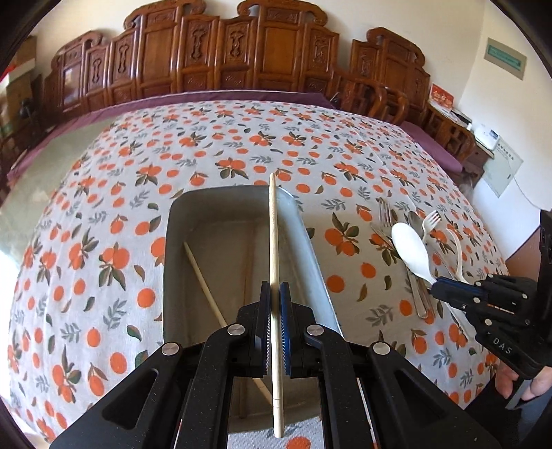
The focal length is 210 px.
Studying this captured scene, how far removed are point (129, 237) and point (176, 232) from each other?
8.7 cm

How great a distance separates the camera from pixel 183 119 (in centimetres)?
44.2

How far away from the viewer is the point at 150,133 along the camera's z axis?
388 millimetres

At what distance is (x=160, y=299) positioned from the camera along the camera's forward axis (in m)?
0.18

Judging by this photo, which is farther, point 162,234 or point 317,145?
point 317,145

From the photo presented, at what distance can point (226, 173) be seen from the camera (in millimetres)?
314

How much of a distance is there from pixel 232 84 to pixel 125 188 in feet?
3.46

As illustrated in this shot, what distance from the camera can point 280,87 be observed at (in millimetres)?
1063

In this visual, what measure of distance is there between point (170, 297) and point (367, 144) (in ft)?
1.70

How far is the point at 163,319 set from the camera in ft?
0.39

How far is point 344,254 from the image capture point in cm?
24.4

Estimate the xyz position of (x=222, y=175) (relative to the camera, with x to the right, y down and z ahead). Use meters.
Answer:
(-0.080, -0.073, 0.307)

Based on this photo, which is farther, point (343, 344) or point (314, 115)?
point (314, 115)

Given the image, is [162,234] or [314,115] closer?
[162,234]

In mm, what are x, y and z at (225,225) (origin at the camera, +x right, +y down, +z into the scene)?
(-59, 0, 243)

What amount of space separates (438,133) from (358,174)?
133.7 cm

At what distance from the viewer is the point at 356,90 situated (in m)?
0.81
